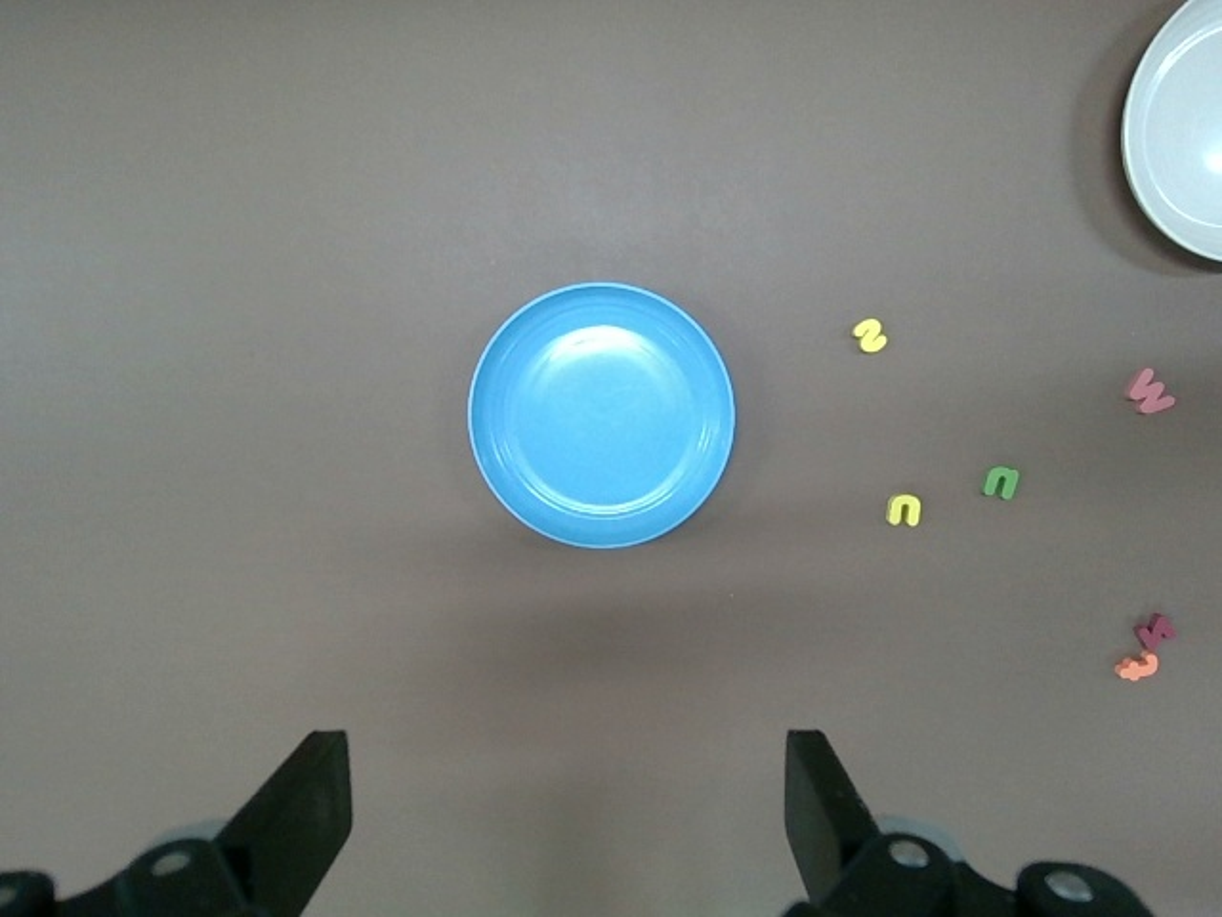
**Question:** Could a parallel gripper set to 50 cm close around the blue plate near column 600, row 411?
A. Yes B. No
**Answer:** A

**Question:** How far from the camera would you say the blue plate near column 600, row 411 is?
A. 255 cm B. 57 cm C. 120 cm
**Answer:** B

